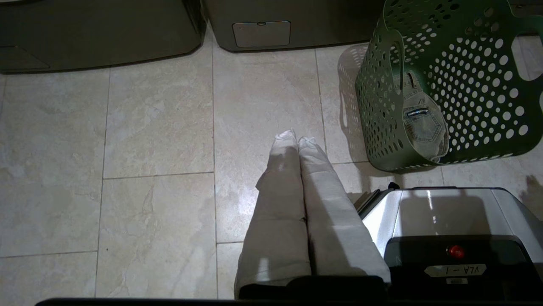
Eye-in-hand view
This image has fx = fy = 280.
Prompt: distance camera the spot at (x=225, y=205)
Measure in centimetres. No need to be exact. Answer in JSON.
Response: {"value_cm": 78}

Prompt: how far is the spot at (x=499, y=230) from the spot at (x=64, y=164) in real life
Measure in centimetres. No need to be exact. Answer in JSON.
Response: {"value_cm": 110}

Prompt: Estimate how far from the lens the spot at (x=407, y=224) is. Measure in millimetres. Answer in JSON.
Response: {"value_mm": 531}

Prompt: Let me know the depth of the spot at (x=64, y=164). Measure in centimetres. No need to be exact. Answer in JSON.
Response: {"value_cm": 82}

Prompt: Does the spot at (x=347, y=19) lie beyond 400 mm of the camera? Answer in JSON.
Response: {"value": true}

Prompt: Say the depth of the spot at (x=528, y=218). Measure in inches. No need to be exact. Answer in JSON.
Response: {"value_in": 21}

